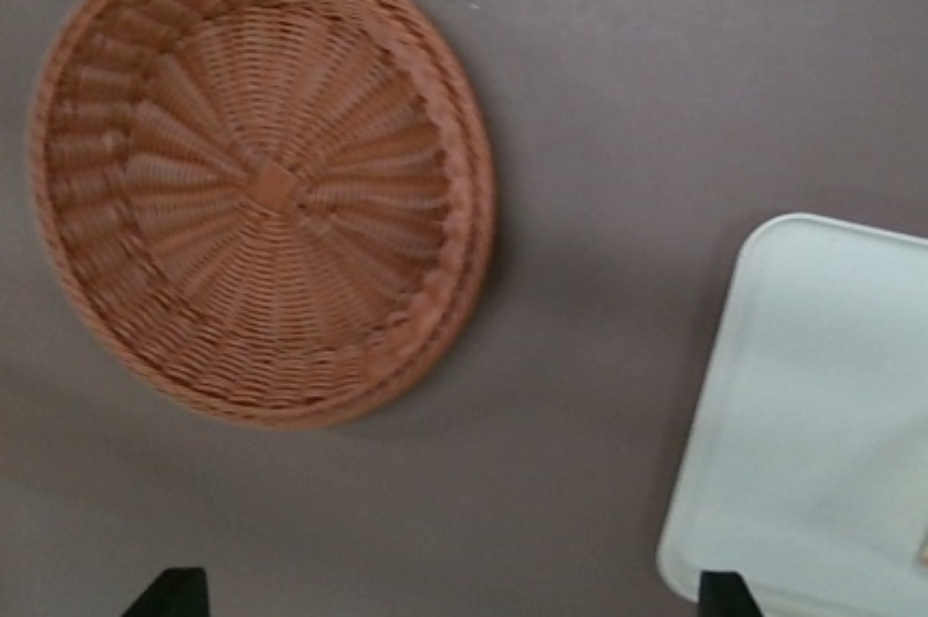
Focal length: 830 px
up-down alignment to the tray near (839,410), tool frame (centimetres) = 6.6 down
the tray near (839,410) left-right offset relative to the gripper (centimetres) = 21.1 to the right
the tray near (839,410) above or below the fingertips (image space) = above
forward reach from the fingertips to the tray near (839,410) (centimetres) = 34.5
